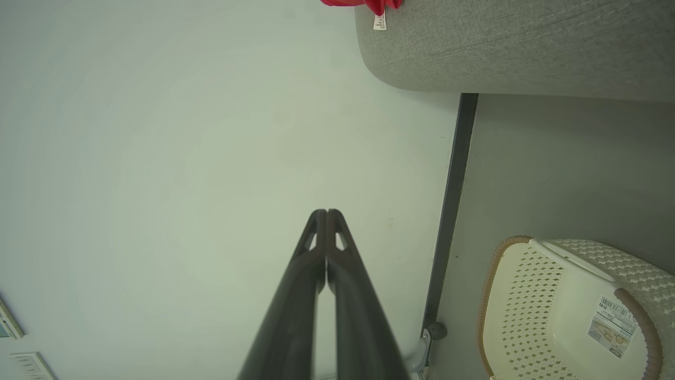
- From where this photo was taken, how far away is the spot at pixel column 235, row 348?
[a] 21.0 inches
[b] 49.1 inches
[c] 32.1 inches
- c
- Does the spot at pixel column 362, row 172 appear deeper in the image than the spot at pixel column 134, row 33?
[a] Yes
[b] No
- a
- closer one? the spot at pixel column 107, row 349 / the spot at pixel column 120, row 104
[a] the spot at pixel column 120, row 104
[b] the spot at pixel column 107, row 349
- a
